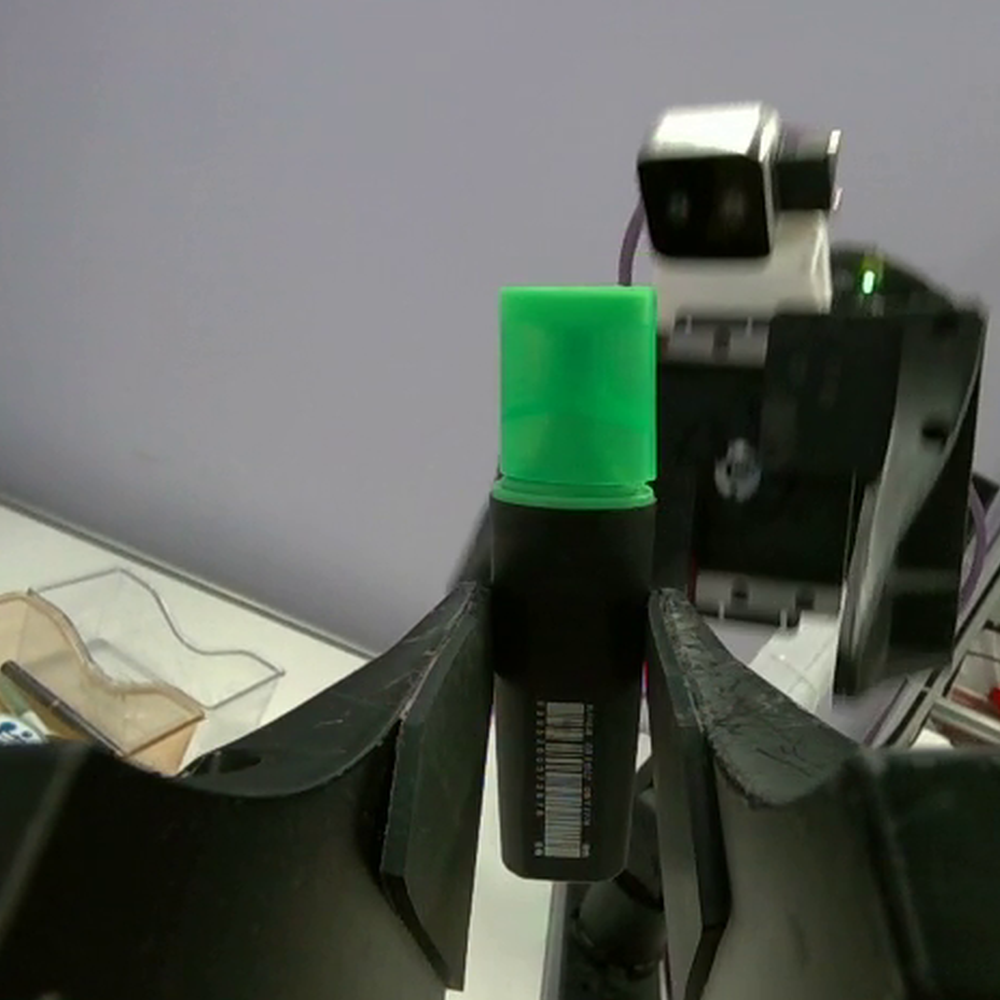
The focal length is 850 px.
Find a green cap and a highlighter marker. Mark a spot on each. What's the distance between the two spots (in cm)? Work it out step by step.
Green cap: at (576, 341), depth ≈ 12.9 cm
Highlighter marker: at (570, 496), depth ≈ 13.4 cm
Offset across the image ≈ 2.4 cm
Depth offset = 13.4 - 12.9 = 0.5 cm
Distance = sqrt(offset across the image^2 + depth offset^2) = sqrt(2.4^2 + 0.5^2) = 2.5 cm
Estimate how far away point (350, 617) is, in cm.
83.6
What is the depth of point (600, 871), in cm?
15.7
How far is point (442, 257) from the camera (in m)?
0.734
